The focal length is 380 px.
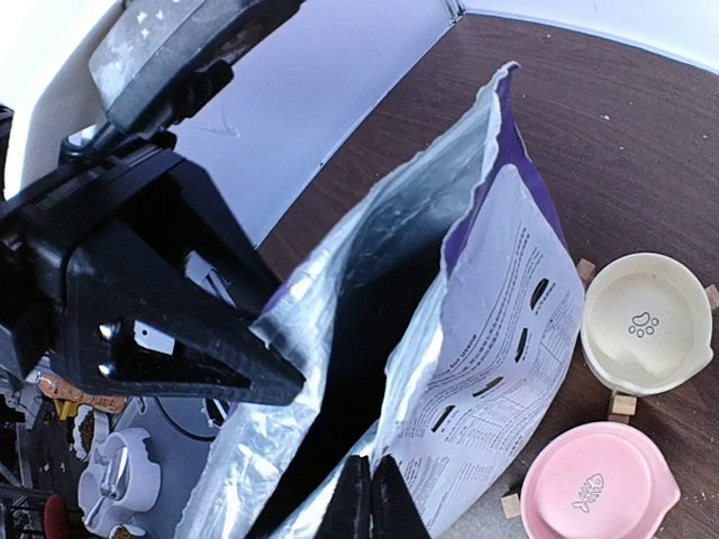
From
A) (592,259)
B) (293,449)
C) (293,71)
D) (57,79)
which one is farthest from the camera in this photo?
(293,71)

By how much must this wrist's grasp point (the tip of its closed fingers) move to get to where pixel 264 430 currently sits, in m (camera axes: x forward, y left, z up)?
(0.023, 0.035, 0.001)

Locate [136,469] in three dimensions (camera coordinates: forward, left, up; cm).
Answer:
(49.5, 38.2, -33.9)

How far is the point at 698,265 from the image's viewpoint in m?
0.291

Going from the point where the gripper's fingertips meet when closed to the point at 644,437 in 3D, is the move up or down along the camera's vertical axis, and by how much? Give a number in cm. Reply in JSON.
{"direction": "down", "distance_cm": 8.2}

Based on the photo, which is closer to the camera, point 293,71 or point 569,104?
point 569,104

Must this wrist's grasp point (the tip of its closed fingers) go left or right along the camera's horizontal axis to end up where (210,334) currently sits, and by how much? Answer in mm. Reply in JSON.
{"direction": "left", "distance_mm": 43}

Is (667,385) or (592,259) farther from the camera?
(592,259)

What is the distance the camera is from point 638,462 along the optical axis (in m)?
0.238

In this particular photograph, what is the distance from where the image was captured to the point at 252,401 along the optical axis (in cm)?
11.2

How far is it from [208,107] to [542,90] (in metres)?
0.491

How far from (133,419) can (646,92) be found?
102.1cm

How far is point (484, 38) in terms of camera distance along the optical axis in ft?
1.873

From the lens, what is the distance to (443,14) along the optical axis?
0.671 metres

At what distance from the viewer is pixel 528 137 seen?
453 millimetres

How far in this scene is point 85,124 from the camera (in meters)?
0.083

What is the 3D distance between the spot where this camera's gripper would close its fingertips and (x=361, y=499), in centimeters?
2.3

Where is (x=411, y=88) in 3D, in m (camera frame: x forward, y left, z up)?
(0.600, -0.079, 0.305)

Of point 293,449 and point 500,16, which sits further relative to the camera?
point 500,16

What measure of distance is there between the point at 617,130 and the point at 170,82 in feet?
1.657

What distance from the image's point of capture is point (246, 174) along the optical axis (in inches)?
23.90

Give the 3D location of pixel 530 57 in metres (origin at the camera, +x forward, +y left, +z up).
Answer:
(0.505, -0.263, 0.332)

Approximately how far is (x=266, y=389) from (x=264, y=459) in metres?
0.026

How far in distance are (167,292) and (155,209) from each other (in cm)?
4.2

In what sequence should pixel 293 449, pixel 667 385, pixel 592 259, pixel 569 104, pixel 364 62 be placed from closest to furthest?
pixel 293 449 → pixel 667 385 → pixel 592 259 → pixel 569 104 → pixel 364 62

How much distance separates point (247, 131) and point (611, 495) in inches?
26.12

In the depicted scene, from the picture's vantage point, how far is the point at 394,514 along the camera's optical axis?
6.4 centimetres
